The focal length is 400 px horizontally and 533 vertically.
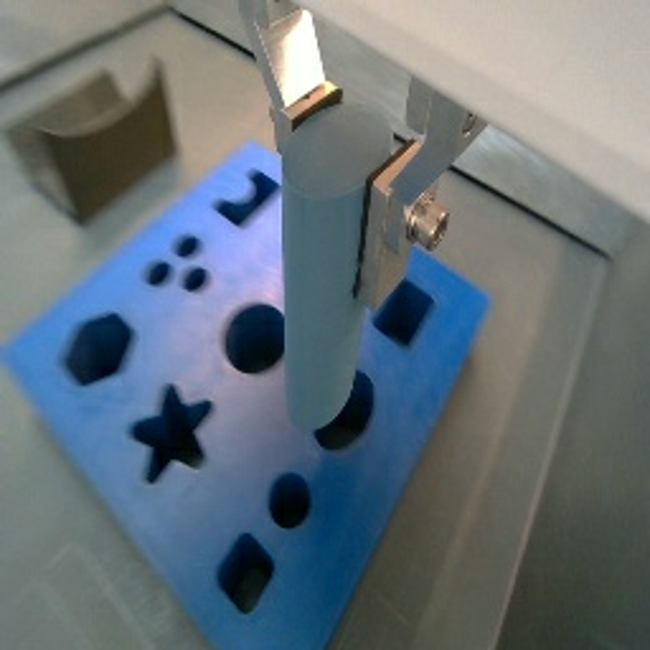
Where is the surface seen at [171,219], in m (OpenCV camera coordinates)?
(-0.111, -0.062, 0.301)

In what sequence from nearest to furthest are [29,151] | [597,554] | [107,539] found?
[597,554] < [107,539] < [29,151]

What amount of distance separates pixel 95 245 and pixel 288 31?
0.988ft

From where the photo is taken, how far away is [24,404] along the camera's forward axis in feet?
0.913

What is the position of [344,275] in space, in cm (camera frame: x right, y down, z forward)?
(0.9, -1.3, 12.8)

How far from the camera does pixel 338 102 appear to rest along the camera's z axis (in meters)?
0.135

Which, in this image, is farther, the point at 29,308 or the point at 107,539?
the point at 29,308

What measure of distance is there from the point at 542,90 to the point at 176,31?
0.619 m

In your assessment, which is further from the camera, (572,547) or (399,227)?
(572,547)

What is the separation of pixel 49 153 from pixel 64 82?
0.221 metres

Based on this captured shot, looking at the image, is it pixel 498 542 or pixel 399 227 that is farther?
pixel 498 542

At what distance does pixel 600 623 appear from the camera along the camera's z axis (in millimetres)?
174

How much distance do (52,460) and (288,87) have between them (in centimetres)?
24.6

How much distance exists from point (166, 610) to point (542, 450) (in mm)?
255

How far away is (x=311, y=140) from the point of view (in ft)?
0.398

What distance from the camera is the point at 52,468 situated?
0.257 m

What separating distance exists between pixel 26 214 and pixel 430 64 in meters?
0.421

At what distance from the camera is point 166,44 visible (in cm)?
54.0

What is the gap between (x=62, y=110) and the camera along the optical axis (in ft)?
1.312

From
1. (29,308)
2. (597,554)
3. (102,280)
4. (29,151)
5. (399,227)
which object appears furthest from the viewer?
(29,151)

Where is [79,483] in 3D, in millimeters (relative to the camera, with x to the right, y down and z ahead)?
(-153, 75, 254)

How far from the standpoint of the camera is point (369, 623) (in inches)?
8.77

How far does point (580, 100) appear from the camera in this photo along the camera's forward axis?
59 mm
